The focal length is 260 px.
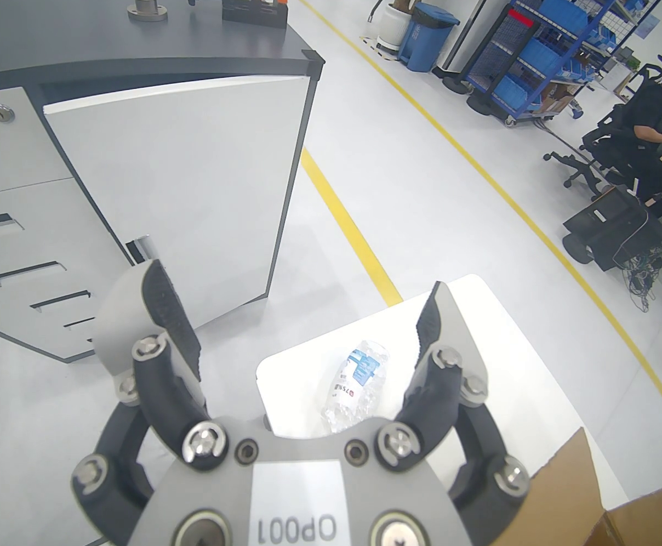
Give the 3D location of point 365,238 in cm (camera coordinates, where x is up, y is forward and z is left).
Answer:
(19.4, 147.4, -18.8)

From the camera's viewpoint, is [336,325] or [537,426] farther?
[336,325]

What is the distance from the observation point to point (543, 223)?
81.83 inches

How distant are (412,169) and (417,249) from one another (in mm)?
726

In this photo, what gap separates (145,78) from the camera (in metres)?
0.271

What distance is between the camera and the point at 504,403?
1.727 ft

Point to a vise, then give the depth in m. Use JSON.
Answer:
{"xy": [249, 9], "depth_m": 0.349}

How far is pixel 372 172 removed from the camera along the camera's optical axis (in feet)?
5.823

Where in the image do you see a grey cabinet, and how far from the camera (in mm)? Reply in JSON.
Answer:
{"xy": [166, 165], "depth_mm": 357}

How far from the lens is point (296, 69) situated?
358mm

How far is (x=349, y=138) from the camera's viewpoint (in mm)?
1904

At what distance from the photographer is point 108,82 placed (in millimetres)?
253

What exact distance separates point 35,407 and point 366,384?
107.9cm

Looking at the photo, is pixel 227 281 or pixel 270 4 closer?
pixel 270 4

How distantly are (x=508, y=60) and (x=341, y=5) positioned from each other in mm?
2502

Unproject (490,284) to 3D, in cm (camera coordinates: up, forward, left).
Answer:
(-6.9, 158.3, -92.8)

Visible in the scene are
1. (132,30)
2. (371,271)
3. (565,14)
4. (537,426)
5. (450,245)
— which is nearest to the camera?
(132,30)

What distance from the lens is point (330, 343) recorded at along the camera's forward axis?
18.79 inches

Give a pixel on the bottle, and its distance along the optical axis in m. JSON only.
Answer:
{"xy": [355, 381], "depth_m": 0.405}

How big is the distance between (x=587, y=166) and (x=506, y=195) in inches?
52.63
